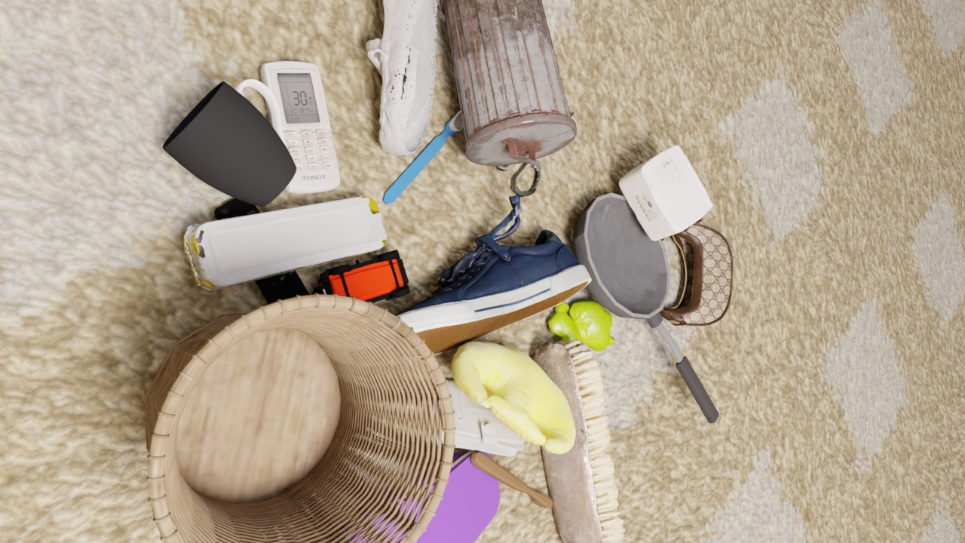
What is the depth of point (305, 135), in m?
0.71
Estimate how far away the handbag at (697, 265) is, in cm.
104.1
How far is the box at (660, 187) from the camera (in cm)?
99.4
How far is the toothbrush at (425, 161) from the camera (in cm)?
81.5
